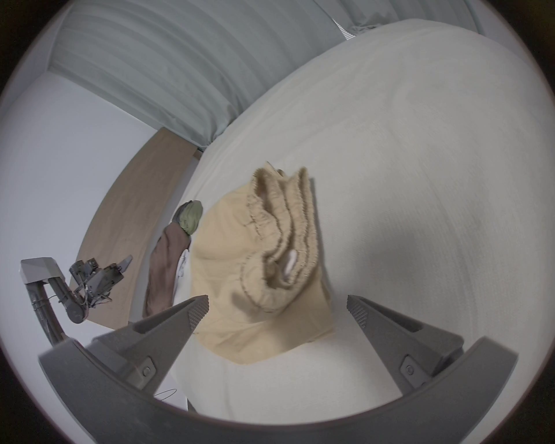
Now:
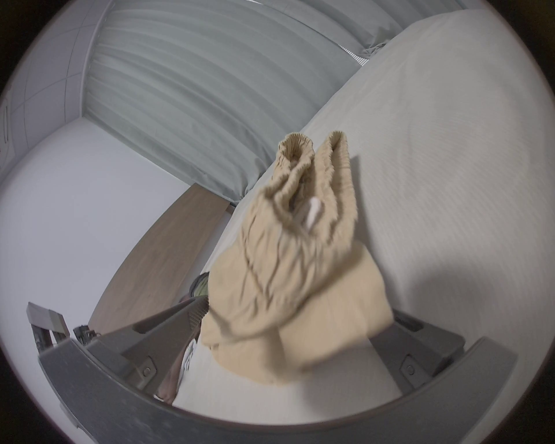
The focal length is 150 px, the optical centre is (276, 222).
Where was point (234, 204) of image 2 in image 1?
[201, 149]
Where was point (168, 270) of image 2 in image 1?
[142, 212]
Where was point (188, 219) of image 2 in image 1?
[157, 163]
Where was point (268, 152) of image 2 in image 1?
[241, 100]
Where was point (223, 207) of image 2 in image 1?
[191, 152]
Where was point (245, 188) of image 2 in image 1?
[214, 133]
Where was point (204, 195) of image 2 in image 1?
[172, 139]
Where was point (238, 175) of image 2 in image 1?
[208, 119]
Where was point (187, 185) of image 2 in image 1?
[154, 129]
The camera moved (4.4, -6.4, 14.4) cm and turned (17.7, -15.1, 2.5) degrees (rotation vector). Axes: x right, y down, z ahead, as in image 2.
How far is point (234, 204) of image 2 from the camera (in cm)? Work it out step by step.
Same point in image 1: (201, 149)
Lens distortion: too large to triangulate
Estimated depth ~ 136.5 cm
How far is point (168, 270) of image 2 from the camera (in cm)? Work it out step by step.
Same point in image 1: (142, 212)
Lens distortion: too large to triangulate
Estimated depth ~ 78.6 cm
